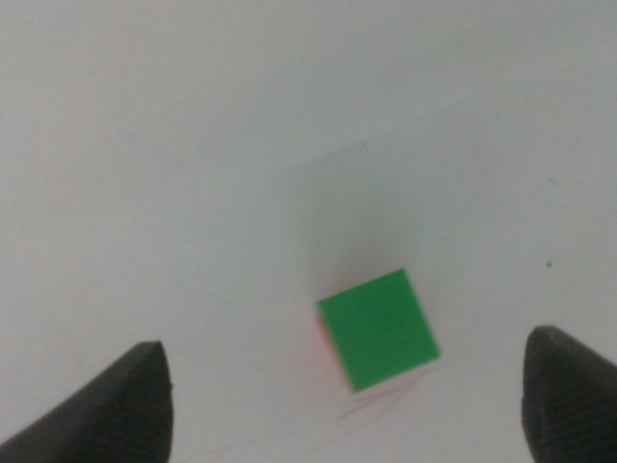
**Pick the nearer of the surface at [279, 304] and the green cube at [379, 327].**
the green cube at [379, 327]

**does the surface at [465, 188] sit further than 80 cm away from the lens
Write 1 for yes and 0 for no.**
0

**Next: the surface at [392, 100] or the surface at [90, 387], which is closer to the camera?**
the surface at [90, 387]

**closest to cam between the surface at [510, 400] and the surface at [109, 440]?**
the surface at [109, 440]

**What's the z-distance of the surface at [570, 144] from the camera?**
~41.6 cm

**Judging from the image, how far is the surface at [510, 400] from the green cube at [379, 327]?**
~15.3 cm

